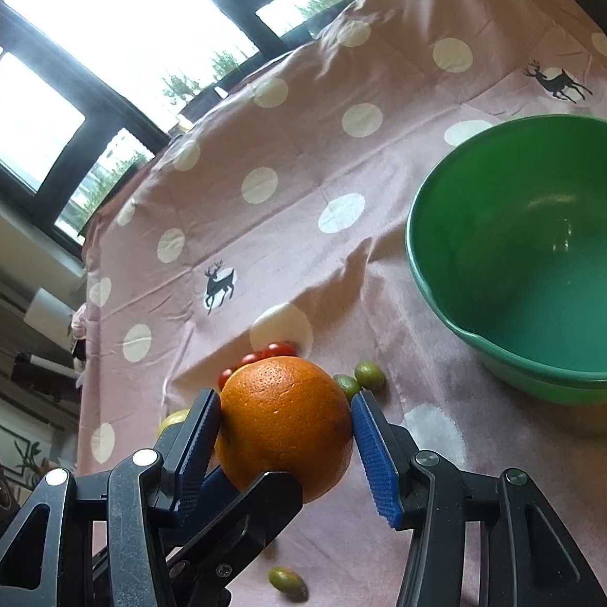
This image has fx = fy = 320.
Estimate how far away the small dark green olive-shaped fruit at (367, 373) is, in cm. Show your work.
Real size ≈ 2.4 cm
Opposite edges: (357, 363), (382, 388)
Size in pixels = √((382 − 357)² + (388 − 363)²) = 35 px
Distance = focal length × real size / size in pixels = 320 × 2.4 / 35 = 21.9 cm
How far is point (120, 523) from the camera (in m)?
0.051
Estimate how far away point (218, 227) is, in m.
0.492
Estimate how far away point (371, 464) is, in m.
0.089
